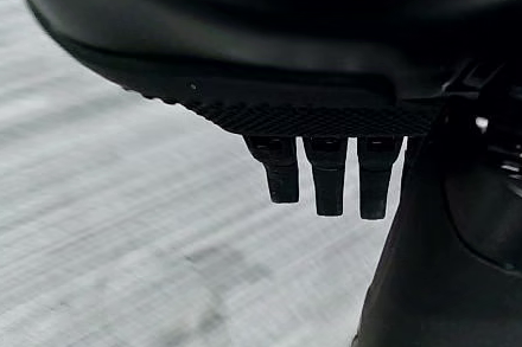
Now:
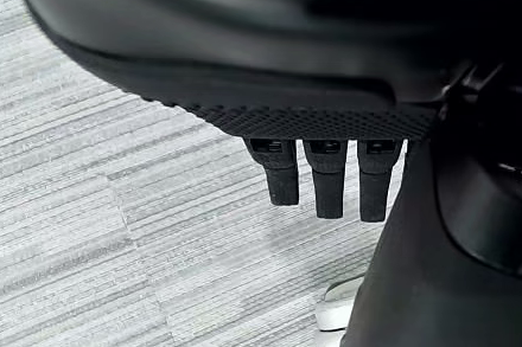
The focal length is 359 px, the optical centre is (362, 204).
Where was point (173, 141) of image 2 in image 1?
[237, 229]
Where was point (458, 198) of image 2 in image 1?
on the gripper
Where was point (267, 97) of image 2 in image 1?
on the gripper
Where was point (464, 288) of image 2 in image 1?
on the gripper
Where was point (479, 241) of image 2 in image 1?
on the gripper
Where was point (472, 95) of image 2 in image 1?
on the gripper
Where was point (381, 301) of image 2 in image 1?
on the gripper
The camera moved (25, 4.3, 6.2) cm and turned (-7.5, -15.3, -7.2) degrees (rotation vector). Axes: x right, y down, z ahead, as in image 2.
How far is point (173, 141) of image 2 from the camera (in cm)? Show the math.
Same point in image 1: (237, 229)
Lens distortion: small
Corrected for the turn = (237, 229) rotated by (7.5, 15.3, 7.2) degrees = (338, 173)
Shift in x = 338 − 173 = 165 px
Pixels from centre = 338 − 362 = -24 px
Depth = (focal length × move right − pixels from centre × move ahead) ÷ shift = (359 × 25 − (-24) × 6.2) ÷ 165 = (8975 − (-148.8)) ÷ 165 = 9123.8 ÷ 165 = 55.3 cm
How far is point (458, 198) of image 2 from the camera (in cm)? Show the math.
Same point in image 1: it moves with the camera, so can't triangulate
Estimated depth ≈ 6.1 cm
